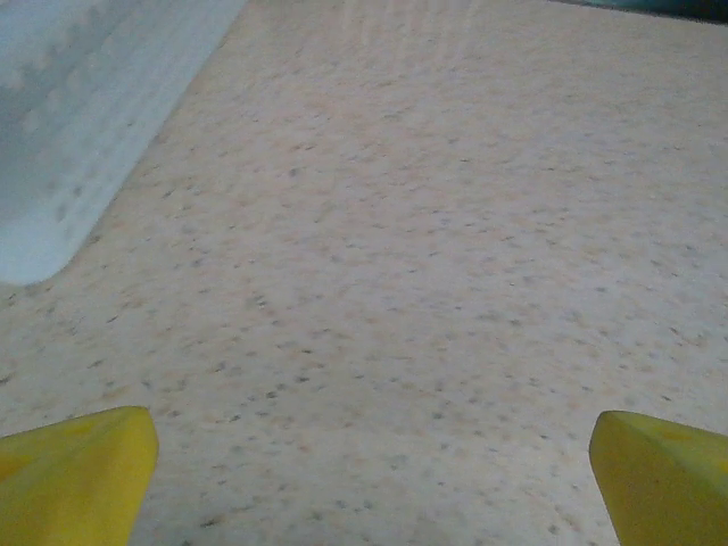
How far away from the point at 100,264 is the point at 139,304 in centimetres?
2.8

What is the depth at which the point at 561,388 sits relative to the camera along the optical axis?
0.178m

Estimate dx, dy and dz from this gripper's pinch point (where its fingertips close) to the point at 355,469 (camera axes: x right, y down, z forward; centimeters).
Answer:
(-0.4, 3.3, 5.9)

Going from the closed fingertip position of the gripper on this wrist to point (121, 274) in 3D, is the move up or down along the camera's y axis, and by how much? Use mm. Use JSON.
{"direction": "up", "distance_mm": 33}

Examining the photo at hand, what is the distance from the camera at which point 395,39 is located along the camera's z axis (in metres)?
0.315

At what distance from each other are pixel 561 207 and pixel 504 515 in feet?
0.517

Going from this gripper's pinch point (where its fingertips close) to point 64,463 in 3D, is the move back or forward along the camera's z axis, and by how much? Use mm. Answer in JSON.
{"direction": "back", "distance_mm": 25}

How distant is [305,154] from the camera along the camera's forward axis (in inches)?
9.33

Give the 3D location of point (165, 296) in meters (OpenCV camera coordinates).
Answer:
(-0.081, 0.010, 0.180)

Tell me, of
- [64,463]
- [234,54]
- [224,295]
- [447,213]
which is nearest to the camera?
[64,463]

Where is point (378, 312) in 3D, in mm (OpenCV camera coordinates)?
(6, 17, 187)

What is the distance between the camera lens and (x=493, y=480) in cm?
15.5

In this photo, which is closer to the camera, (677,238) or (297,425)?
(297,425)

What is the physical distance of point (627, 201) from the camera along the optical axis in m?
0.246

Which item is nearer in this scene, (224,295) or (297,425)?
(297,425)

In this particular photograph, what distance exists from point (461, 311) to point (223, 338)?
10.0 centimetres

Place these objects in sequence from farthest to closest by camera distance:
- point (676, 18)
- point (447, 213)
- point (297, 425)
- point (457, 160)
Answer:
point (676, 18) → point (457, 160) → point (447, 213) → point (297, 425)

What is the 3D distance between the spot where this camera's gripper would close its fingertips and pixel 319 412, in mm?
72

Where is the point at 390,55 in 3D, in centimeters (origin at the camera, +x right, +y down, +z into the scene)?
(1.8, -14.9, 30.2)

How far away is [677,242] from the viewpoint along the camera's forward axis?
0.232 metres

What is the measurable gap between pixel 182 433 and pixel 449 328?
0.110m

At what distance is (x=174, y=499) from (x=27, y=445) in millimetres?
81

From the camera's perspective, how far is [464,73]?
300mm

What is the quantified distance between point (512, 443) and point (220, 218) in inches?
6.15

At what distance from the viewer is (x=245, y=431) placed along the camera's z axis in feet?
0.507

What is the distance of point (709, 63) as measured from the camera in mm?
350

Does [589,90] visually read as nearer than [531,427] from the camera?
No
